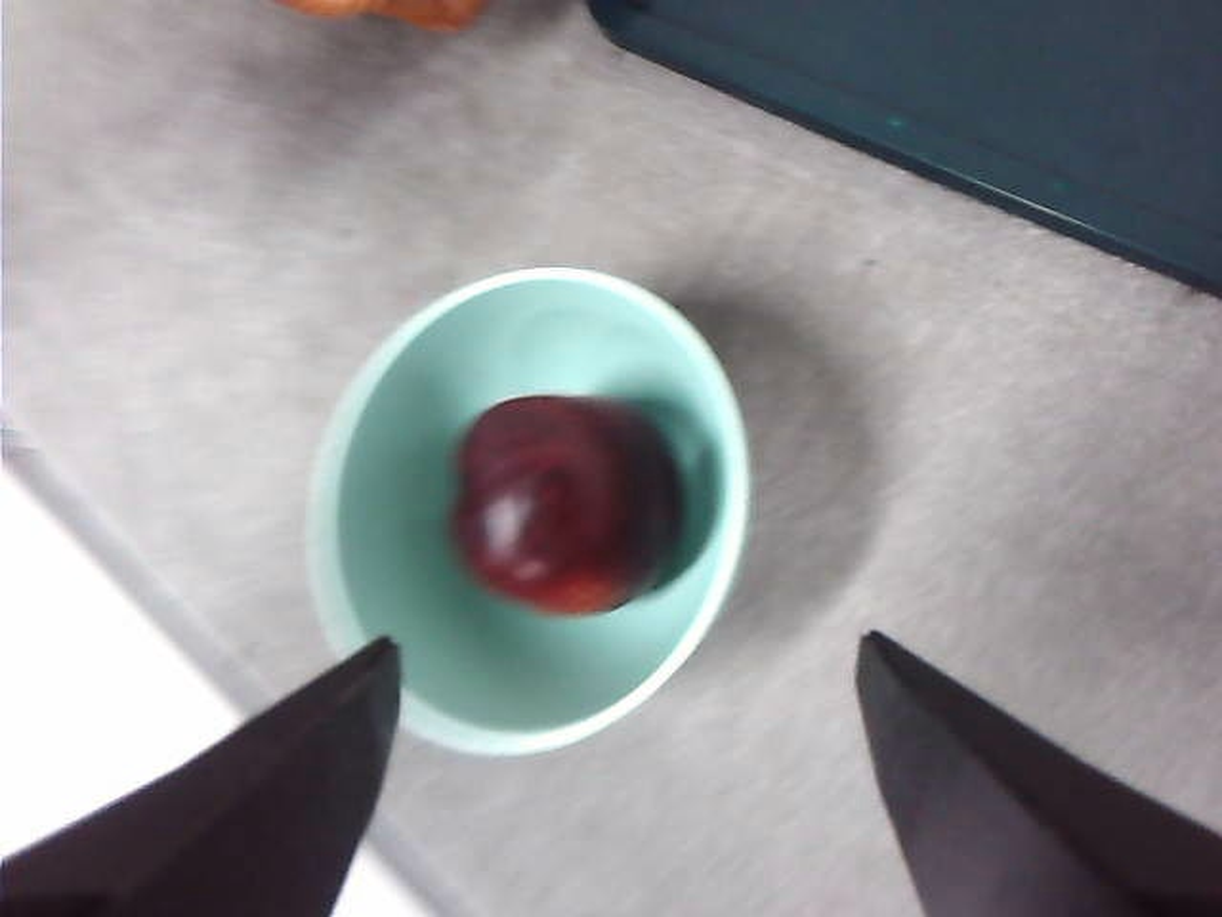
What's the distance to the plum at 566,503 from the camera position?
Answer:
21.1 cm.
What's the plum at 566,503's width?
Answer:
6.3 cm.
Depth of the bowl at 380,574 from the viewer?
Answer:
25.6 cm.
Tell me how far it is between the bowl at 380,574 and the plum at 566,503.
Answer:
7.7 cm.
